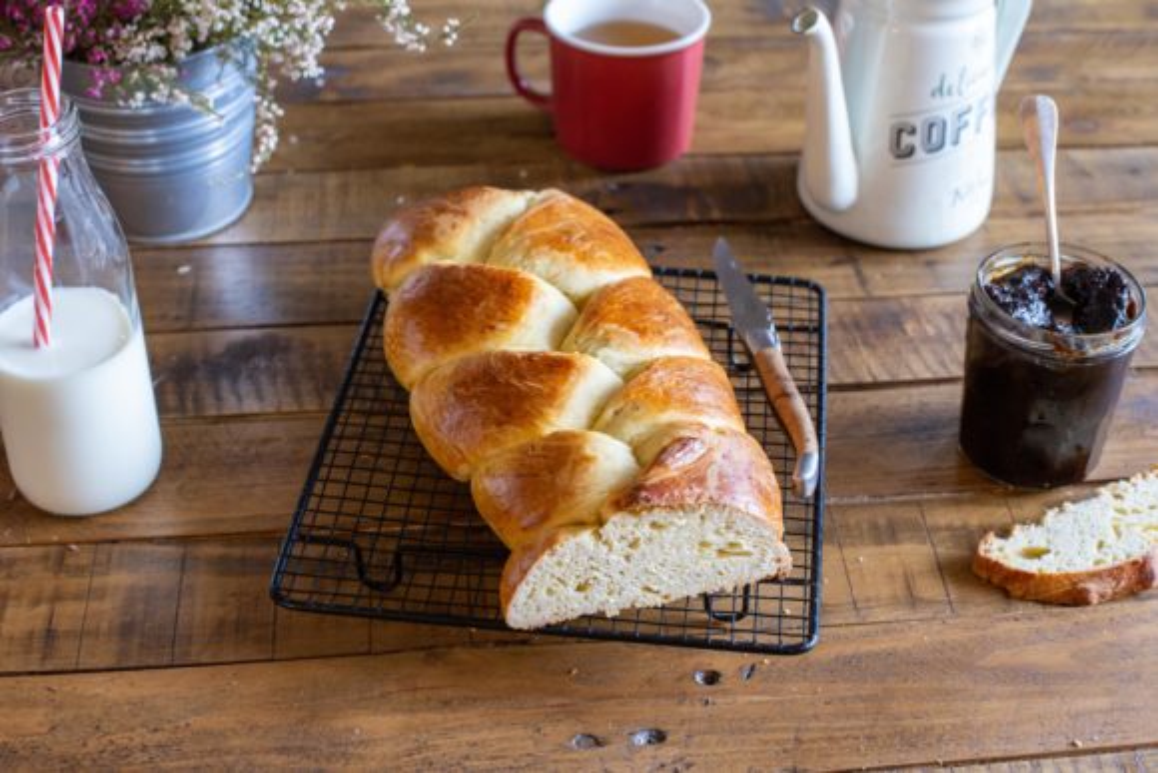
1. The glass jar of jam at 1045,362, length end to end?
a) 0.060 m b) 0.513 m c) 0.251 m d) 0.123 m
d) 0.123 m
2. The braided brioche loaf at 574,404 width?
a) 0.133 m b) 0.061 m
a) 0.133 m
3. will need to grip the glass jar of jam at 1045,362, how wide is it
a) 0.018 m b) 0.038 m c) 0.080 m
c) 0.080 m
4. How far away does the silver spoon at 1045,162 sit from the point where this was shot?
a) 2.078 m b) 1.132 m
b) 1.132 m
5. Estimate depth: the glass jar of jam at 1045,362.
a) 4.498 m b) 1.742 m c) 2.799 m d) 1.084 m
d) 1.084 m
